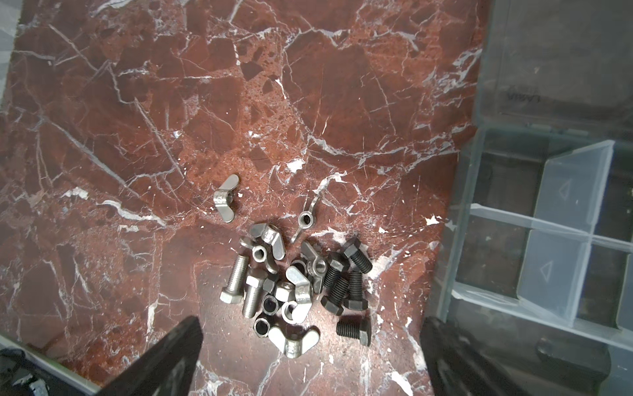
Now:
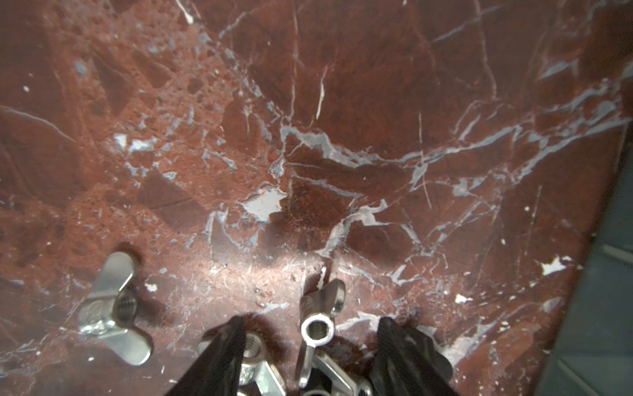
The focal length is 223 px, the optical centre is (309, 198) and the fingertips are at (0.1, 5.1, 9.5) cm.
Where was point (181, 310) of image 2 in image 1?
[248, 208]
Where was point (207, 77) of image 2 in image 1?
[286, 115]
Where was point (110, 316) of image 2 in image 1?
[224, 197]
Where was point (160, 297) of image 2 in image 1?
[242, 200]
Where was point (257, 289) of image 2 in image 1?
[283, 205]
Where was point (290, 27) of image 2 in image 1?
[318, 102]
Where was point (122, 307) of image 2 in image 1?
[228, 197]
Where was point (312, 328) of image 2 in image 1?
[303, 218]
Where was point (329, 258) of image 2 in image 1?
[318, 194]
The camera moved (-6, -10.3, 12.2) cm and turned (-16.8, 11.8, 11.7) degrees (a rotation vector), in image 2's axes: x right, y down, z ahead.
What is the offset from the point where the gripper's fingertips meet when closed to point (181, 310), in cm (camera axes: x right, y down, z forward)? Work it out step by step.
Same point in image 1: (248, 208)
Lens distortion: small
Without the rotation = (248, 208) rotated by (16.8, -11.8, -11.7) degrees = (189, 159)
Shift in y = 159 - 310 = -151 px
Pixels from centre = 159 - 198 = -39 px
Depth = (focal length · move down - pixels from centre · move ahead) / shift = (223 · (-10.3) - (-39) · 12.2) / (-151) = (-2296.9 - (-475.8)) / (-151) = -1821.1 / (-151) = 12.1 cm
Right of the camera ≈ -6.9 cm
Down from the camera ≈ 5.6 cm
From the fingertips = (right, down, depth) - fingertips = (-6.9, 5.6, 12.1) - (0.1, 5.1, 9.5) = (-7.0, 0.5, 2.6) cm
Between the fingers? no
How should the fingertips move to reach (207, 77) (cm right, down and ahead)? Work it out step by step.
Same point in image 1: (286, 115)
Lens distortion: small, but non-square pixels can throw off triangulation
Estimated depth ≈ 9.7 cm
Right of the camera ≈ -4.4 cm
Down from the camera ≈ -4.9 cm
From the fingertips = (right, down, depth) - fingertips = (-4.4, -4.9, 9.7) - (0.1, 5.1, 9.5) = (-4.5, -10.0, 0.2) cm
Between the fingers? no
